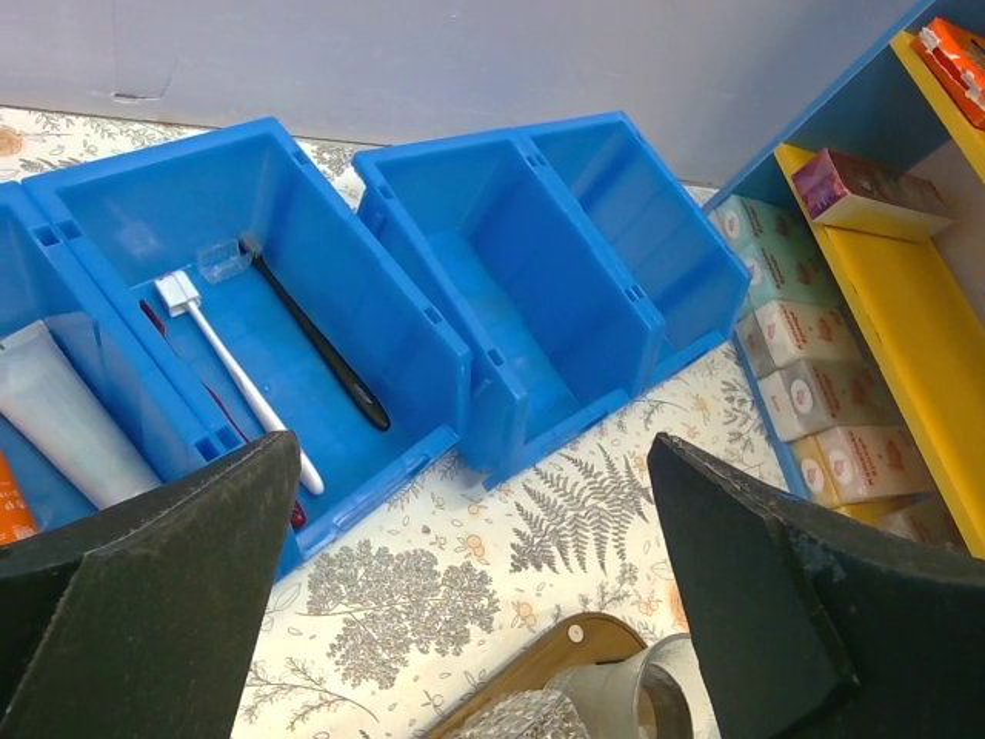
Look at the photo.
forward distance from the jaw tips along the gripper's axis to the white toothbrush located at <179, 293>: 22.1 centimeters
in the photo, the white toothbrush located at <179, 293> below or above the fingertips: Above
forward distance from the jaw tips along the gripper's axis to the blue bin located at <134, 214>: 21.9 centimeters
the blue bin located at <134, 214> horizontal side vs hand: Left
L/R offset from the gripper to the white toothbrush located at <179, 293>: Left 20.5 centimeters
